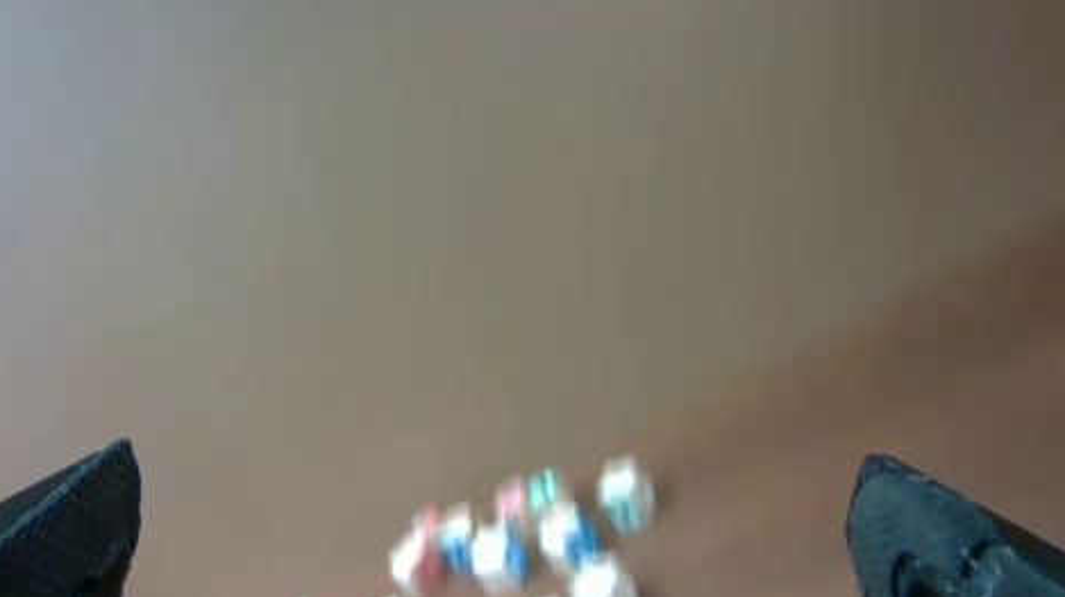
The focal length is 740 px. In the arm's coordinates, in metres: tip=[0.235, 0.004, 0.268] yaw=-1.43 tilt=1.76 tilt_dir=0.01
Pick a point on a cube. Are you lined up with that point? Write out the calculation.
Cube: pixel (605, 593)
Spot straight below the gripper: below the picture
Offset right in the picture ≈ -0.094 m
Offset up in the picture ≈ 0.327 m
Picture right, in the arm's axes = (cos(yaw), sin(yaw)) = (cos(-1.43), sin(-1.43)) = (0.140, -0.990)
Picture up, in the arm's axes = (-sin(yaw), cos(yaw)) = (0.990, 0.140)
Move = offset right × picture right + offset up × picture up = -0.094 × (0.140, -0.990) + 0.327 × (0.990, 0.140) = (0.311, 0.139) m
Goal = tip + move = (0.235, 0.004) + (0.311, 0.139) = (0.546, 0.143) m
Length of the move = √(0.311² + 0.139²) = 0.341 m
Lined up (within 0.02 m)? 0.341 ≥ 0.02, so no
